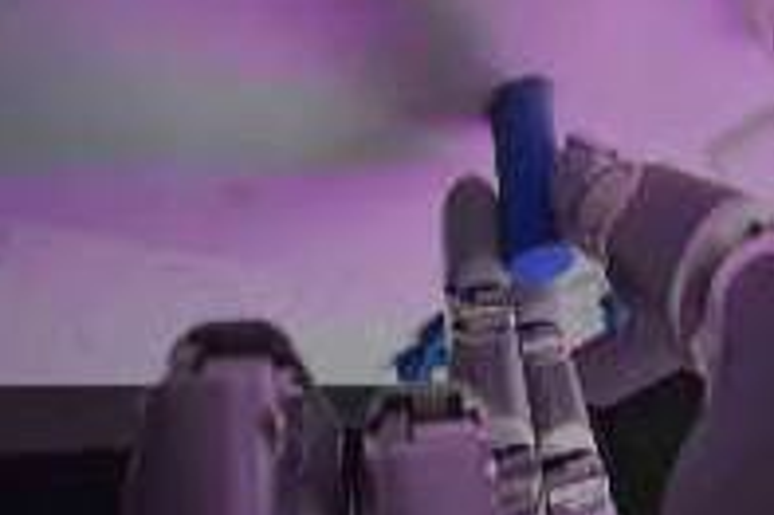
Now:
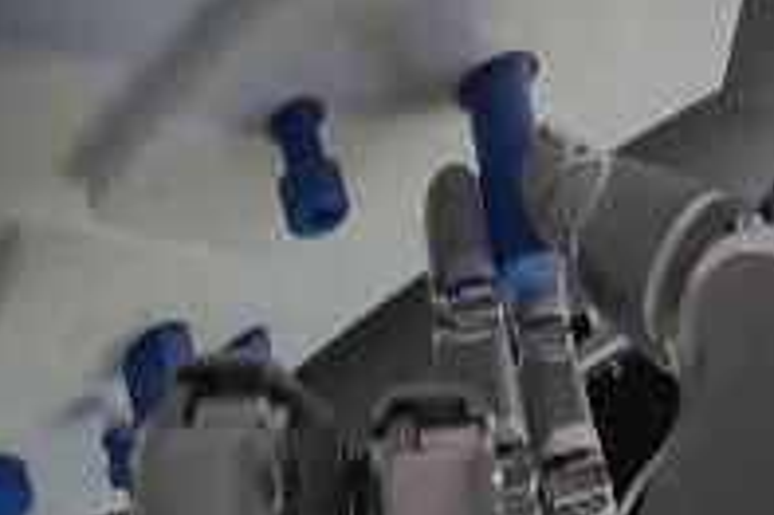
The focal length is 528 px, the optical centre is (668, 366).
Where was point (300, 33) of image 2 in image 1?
out of view
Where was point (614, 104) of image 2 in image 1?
out of view
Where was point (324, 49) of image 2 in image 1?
out of view
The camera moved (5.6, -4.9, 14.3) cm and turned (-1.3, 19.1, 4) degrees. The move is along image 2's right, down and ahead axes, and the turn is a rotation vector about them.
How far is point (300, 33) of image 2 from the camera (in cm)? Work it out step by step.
In image 1: out of view, so can't triangulate
Estimated depth ≈ 7.5 cm
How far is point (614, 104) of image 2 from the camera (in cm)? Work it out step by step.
In image 1: out of view, so can't triangulate
Estimated depth ≈ 18.8 cm
